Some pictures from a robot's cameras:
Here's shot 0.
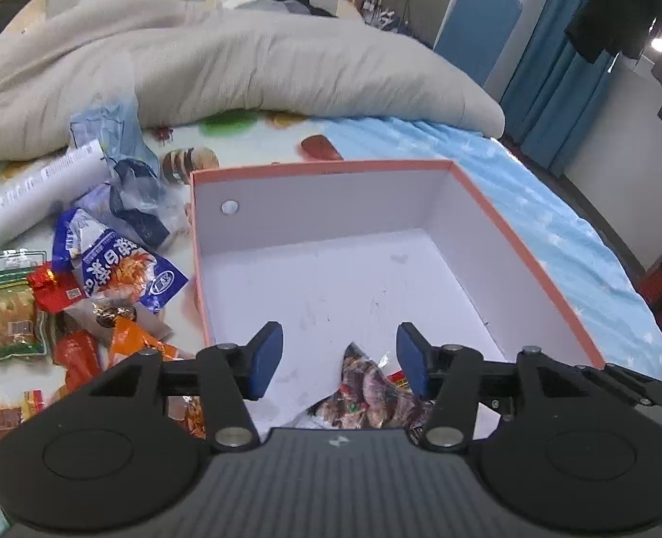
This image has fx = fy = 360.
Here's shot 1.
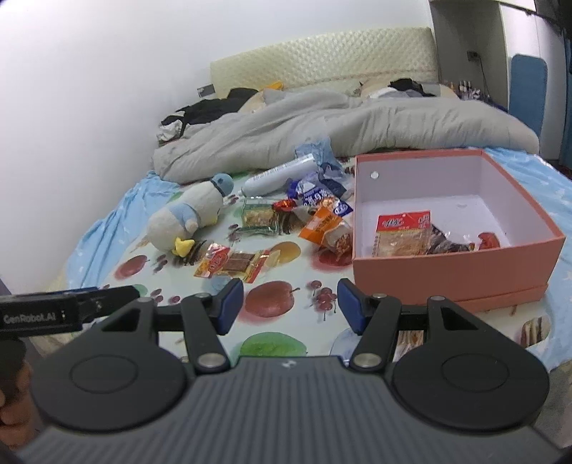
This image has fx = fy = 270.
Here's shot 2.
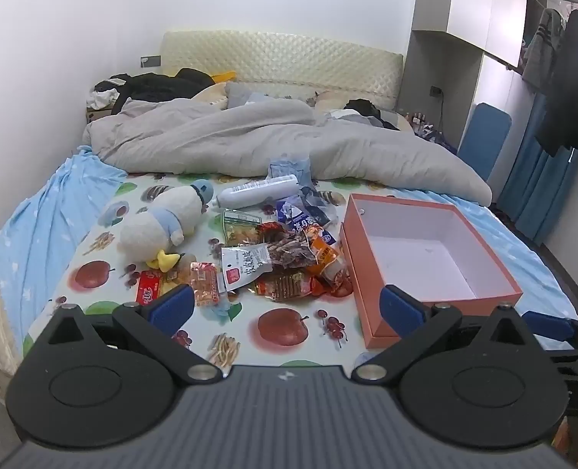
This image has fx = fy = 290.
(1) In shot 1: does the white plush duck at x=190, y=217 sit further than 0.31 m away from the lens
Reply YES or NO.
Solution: YES
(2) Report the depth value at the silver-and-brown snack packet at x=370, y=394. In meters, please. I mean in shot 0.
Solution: 0.284
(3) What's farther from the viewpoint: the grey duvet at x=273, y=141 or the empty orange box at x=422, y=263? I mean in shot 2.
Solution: grey duvet
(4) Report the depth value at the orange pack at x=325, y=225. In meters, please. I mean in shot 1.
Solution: 0.490
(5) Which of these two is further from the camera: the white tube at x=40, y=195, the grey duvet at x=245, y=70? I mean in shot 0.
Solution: grey duvet
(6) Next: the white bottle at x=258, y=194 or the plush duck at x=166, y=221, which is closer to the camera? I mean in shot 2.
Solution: plush duck
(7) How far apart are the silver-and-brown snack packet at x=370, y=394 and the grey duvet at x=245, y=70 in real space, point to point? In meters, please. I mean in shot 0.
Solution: 0.536
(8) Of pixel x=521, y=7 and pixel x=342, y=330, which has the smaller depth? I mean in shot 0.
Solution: pixel x=342, y=330
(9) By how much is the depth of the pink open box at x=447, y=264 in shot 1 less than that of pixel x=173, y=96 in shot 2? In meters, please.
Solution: 1.081
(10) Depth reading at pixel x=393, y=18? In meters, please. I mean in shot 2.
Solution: 1.636
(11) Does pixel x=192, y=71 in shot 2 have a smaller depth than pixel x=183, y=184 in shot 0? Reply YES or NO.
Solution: NO
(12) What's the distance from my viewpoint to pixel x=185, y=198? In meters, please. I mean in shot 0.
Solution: 0.415
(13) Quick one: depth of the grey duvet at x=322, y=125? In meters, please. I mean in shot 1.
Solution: 0.839
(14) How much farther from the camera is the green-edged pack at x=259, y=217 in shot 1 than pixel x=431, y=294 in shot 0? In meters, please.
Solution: 0.207
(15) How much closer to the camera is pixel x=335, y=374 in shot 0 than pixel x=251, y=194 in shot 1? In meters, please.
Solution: 0.391
